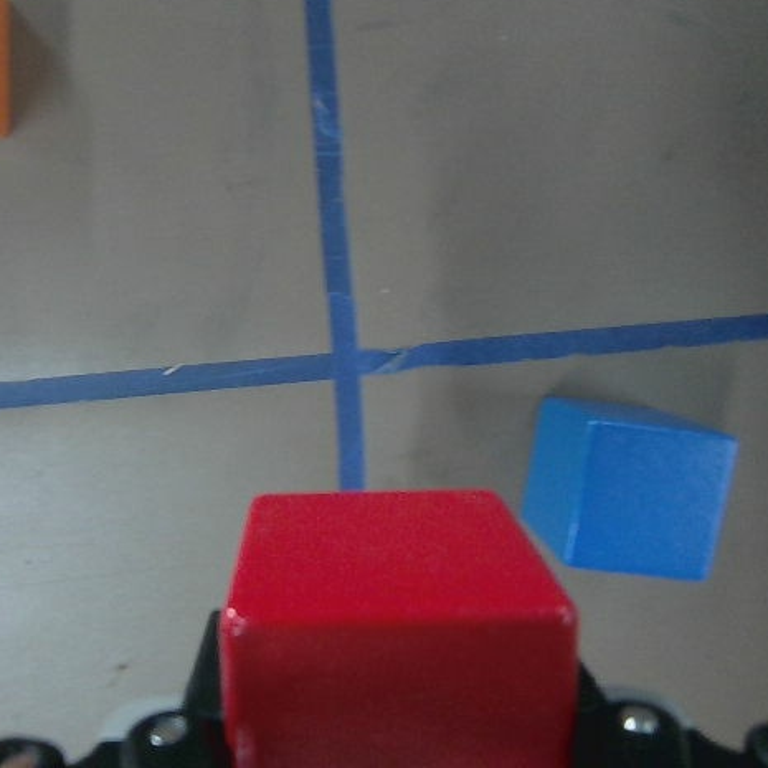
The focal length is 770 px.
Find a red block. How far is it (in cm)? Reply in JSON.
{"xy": [400, 628], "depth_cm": 11.6}
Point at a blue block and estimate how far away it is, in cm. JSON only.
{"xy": [626, 488], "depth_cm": 24.1}
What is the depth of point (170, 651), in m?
0.294
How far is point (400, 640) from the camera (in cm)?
11.6
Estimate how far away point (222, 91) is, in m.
0.270
